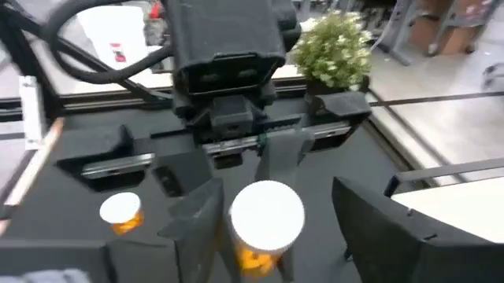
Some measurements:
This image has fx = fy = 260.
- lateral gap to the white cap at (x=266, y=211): 0.6 cm left
